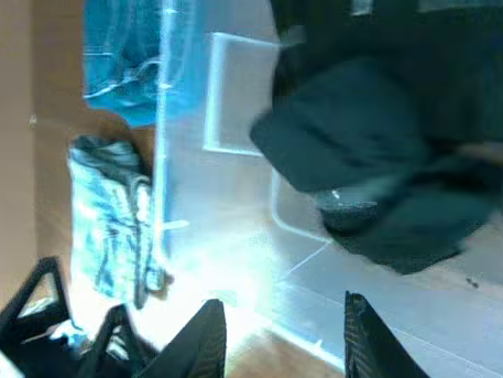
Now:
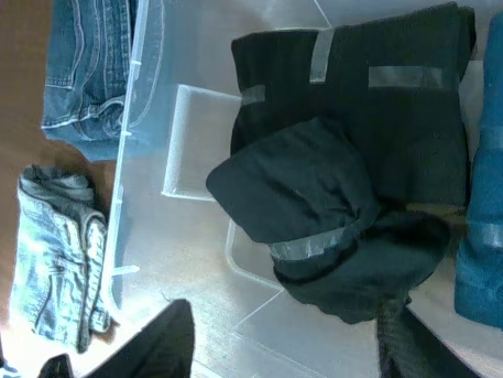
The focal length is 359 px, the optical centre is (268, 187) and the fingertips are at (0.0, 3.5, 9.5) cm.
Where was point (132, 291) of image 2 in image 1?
[182, 248]
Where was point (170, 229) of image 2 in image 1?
[213, 186]
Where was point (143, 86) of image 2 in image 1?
[178, 42]
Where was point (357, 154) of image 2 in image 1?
[402, 95]
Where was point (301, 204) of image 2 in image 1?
[344, 152]
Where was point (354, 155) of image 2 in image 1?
[400, 96]
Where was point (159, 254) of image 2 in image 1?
[204, 212]
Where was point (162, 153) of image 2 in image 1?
[201, 111]
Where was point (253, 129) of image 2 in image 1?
[294, 75]
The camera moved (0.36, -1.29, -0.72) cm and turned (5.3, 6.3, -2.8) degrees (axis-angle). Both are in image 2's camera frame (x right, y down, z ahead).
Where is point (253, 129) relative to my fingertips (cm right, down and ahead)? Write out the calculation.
Match in image 1: (294, 75)
Lens distortion: small
Corrected for the turn = (294, 75) rotated by (-5.3, -6.3, 2.8) degrees = (259, 111)
Shift in y = 111 − 129 = -18 px
Pixels from centre = 111 − 187 = -76 px
Depth = (focal length × move down − pixels from centre × move ahead) ÷ shift = (359 × (-1.29) − (-76) × (-0.72)) ÷ (-18) = (-463.11 − 54.72) ÷ (-18) = -517.83 ÷ (-18) = 28.8 cm
Right of the camera = (x − centre x) × depth ÷ focal length = (253 − 268) × 28.8 ÷ 359 = -1.2 cm
Down from the camera = (y − centre y) × depth ÷ focal length = (129 − 187) × 28.8 ÷ 359 = -4.7 cm
Offset = (right, down, depth) − fingertips = (-1.2, -4.7, 28.8) − (0.0, 3.5, 9.5) = (-1.2, -8.2, 19.3) cm
If I closed now, would that point be between the fingertips? no
